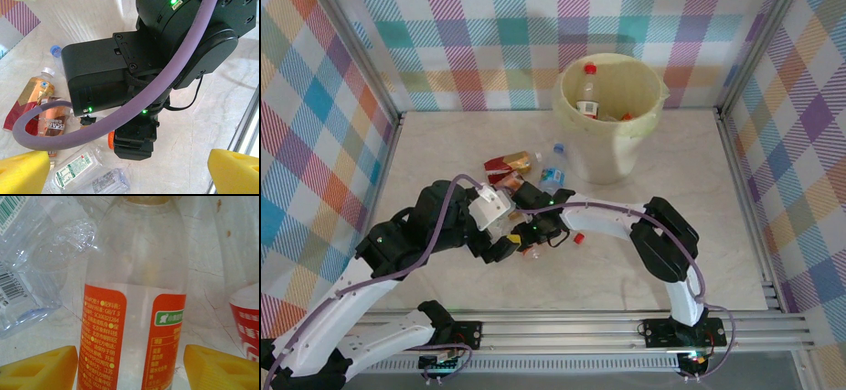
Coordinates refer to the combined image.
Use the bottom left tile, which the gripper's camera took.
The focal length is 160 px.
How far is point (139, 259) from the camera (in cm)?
7.6
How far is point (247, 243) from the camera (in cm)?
10.1
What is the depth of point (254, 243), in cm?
10.0
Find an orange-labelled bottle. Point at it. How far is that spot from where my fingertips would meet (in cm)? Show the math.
Where the fingertips would meet: at (130, 353), depth ≈ 9.3 cm
Orange-labelled bottle: at (133, 317), depth ≈ 6.9 cm
Forward = object depth − fingertip depth = 6.9 − 9.3 = -2.4 cm
Right of the fingertips ≈ 0.1 cm
Down from the fingertips ≈ -2.5 cm
Distance = √(forward² + right² + down²) = √((-2.4)² + 0.1² + (-2.5)²) = 3.5 cm
